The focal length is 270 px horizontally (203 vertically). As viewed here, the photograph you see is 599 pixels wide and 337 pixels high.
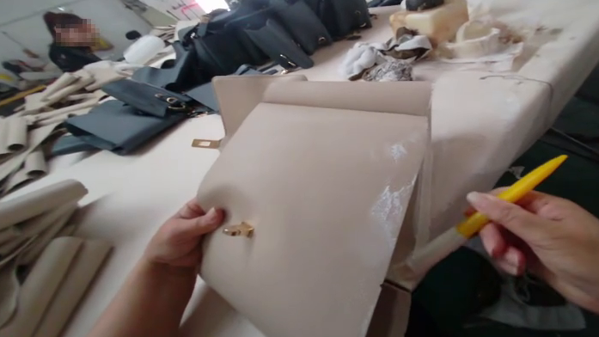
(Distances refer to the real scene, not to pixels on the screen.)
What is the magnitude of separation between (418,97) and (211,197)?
244 millimetres

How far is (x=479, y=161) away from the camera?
0.29 m

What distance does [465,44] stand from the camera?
0.39 m

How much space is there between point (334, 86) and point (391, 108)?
3.22 inches

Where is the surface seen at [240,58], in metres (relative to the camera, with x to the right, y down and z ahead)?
(-0.197, -0.501, 0.903)

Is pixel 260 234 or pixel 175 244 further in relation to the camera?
pixel 175 244

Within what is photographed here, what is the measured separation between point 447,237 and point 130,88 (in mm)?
846

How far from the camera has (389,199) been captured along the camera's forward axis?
0.20 meters

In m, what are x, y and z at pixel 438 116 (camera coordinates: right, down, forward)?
(0.203, -0.099, 0.359)

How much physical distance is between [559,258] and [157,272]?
12.71 inches

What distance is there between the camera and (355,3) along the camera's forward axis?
0.71m

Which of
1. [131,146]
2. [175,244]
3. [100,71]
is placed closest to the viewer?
[175,244]

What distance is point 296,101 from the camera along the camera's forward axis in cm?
30.1

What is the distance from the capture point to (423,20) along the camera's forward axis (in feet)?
1.36

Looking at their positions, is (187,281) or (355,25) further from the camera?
(355,25)

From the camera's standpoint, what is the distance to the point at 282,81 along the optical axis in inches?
13.41

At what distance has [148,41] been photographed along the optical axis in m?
1.53

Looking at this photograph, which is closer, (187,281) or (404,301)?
(404,301)

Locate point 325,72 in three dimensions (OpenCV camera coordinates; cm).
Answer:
(6.6, -32.4, 64.9)

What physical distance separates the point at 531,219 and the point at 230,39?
93.3cm

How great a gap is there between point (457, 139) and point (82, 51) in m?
2.88

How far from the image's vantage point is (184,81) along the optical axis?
91.2 cm

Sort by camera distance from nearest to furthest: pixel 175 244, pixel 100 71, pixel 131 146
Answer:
pixel 175 244 → pixel 131 146 → pixel 100 71
